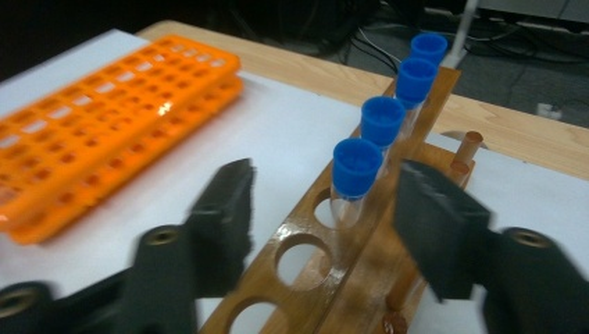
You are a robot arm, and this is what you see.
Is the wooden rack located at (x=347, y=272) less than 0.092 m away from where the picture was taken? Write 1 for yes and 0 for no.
0
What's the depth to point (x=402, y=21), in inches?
Maybe 70.7 in.
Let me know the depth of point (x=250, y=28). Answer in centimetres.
Somewhere near 146.9 cm.
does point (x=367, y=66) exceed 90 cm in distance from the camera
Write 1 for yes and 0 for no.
1
